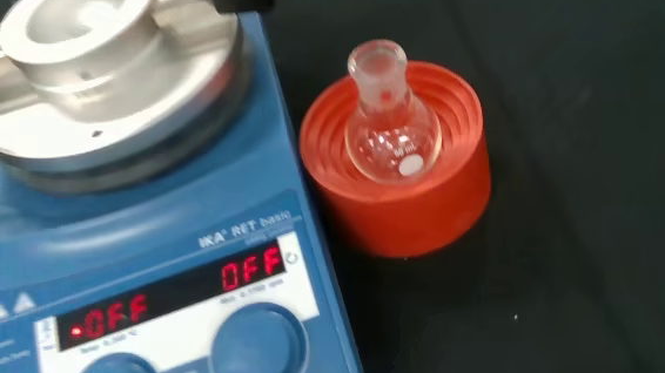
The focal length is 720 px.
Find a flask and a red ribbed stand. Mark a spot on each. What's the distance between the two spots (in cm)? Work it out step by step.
Flask: at (393, 131), depth ≈ 34.5 cm
Red ribbed stand: at (403, 219), depth ≈ 34.0 cm
Offset across the image ≈ 4.2 cm
Depth offset = 34.5 - 34.0 = 0.5 cm
Straight-line distance = sqrt(offset across the image^2 + depth offset^2) = sqrt(4.2^2 + 0.5^2) = 4.2 cm
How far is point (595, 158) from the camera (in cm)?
38.1
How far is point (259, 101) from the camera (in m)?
0.37
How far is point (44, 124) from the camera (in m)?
0.34
